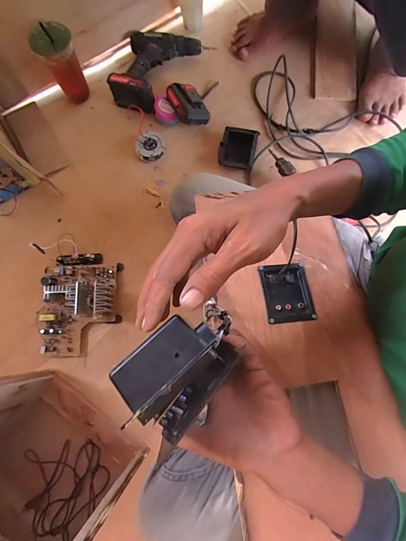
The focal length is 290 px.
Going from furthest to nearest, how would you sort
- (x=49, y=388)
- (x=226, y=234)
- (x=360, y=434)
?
(x=49, y=388) → (x=360, y=434) → (x=226, y=234)

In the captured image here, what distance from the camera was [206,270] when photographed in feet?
0.775

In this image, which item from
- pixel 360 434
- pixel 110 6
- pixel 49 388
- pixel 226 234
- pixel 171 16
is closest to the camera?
pixel 226 234

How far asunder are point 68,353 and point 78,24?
0.743 metres

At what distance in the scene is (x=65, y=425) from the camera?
1.949 ft

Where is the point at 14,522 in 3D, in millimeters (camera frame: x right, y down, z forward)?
(-352, 470, 551)

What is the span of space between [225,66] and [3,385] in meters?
0.865

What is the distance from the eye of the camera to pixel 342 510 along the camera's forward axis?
0.284 meters

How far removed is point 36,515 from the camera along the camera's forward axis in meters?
0.556

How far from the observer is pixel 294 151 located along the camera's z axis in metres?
0.716

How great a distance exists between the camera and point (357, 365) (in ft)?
1.400

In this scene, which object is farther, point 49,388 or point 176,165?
point 176,165

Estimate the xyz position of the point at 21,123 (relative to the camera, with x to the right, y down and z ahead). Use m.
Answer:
(-0.452, -0.366, 0.732)

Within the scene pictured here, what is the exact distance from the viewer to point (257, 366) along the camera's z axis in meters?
0.331

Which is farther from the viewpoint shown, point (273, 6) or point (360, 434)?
point (273, 6)

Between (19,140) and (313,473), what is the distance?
87.1 cm

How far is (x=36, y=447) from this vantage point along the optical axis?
58.9cm

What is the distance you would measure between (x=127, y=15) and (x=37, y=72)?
260 mm

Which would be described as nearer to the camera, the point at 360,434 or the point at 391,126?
the point at 360,434

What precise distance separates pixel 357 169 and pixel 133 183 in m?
0.537

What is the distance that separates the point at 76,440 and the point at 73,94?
2.572ft

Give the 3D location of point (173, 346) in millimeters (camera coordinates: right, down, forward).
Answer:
(-24, 64, 246)

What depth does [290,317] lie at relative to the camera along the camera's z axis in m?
0.453
